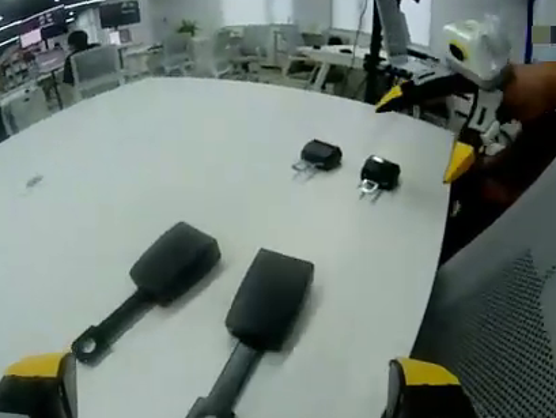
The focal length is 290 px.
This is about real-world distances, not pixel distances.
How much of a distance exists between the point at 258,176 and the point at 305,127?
0.599 ft

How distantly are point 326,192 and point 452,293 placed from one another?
183mm

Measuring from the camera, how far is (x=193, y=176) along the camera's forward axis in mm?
359

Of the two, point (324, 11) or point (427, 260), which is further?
point (324, 11)

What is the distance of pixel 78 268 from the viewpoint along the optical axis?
0.228 m

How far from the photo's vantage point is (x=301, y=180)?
1.181 ft

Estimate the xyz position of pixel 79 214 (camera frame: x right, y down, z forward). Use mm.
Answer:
(-237, 5, 290)

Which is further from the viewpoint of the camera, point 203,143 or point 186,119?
point 186,119

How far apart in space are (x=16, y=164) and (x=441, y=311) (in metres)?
0.709

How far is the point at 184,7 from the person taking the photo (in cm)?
377.1

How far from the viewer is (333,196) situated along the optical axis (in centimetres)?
33.7

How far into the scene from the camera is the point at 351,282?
241mm

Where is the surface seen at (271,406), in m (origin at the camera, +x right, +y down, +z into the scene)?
(0.001, 0.126, 0.155)

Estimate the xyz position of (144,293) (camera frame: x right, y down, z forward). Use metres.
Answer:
(-0.105, 0.068, 0.207)

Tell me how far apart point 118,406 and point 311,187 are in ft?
0.985

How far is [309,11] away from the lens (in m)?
3.242

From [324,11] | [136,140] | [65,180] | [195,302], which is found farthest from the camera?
[324,11]

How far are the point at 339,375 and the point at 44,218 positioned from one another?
0.369 metres

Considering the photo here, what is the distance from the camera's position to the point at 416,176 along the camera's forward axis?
15.35 inches

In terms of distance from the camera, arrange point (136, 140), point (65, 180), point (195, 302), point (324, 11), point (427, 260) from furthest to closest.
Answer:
point (324, 11), point (136, 140), point (65, 180), point (427, 260), point (195, 302)

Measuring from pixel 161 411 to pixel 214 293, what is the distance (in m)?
0.106

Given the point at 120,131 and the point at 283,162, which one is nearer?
the point at 283,162

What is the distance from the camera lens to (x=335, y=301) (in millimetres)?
226
